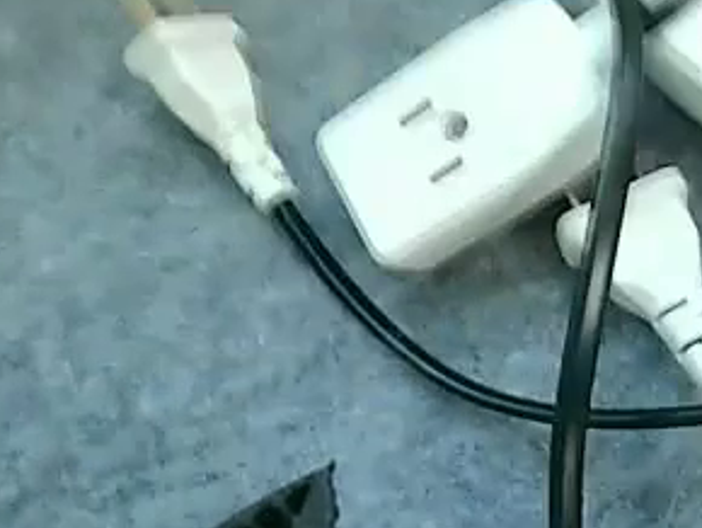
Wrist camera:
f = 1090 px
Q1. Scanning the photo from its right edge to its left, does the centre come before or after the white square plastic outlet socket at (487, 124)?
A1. after

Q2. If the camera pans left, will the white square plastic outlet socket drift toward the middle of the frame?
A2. no

